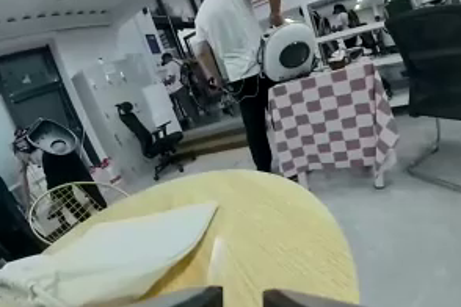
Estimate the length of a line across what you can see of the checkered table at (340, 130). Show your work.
Physical span: about 75.1 cm
Edge pixels: (271, 149), (392, 117)
Apparent span = sqrt((392 - 271)^2 + (149 - 117)^2) = 125 px
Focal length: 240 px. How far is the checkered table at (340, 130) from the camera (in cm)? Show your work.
Distance = focal length * physical span / apparent span = 240 * 75.1 / 125 = 144.2 cm
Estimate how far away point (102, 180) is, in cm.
312.4
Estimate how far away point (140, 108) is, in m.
3.845
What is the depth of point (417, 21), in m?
0.920
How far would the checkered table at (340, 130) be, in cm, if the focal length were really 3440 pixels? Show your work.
Distance = focal length * physical span / apparent span = 3440 * 75.1 / 125 = 2066.8 cm
